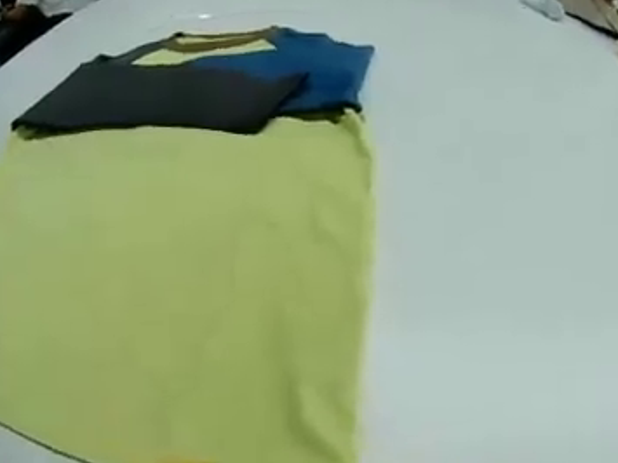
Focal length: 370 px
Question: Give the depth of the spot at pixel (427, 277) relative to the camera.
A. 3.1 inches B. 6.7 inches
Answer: B

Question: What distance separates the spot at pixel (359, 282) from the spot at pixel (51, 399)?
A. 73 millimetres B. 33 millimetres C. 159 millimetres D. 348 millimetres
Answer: C

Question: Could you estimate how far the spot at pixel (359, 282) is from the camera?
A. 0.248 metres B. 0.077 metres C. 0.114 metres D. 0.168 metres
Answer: D

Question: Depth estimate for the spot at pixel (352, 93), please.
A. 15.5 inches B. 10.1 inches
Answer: B

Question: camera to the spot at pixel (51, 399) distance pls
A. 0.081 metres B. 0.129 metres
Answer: B

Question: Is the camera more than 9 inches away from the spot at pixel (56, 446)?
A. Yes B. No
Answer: B

